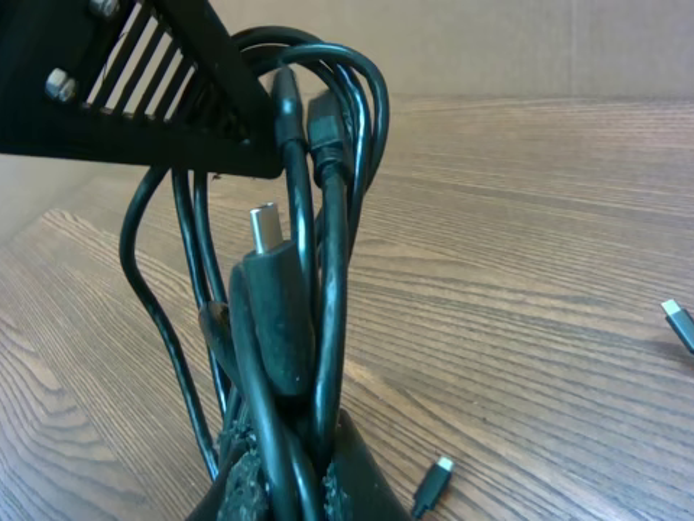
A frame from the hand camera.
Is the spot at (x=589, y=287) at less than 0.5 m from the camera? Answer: Yes
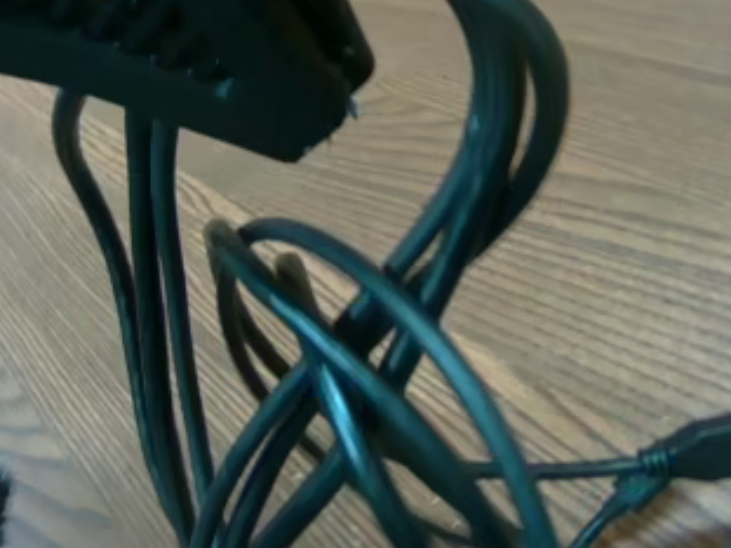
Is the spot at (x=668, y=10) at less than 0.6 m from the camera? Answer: Yes
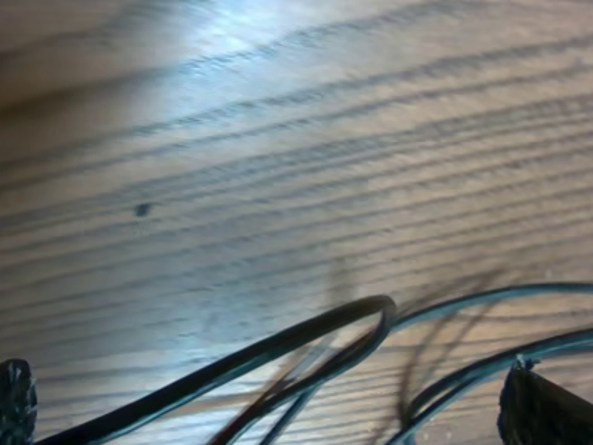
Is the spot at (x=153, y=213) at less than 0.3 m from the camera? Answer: Yes
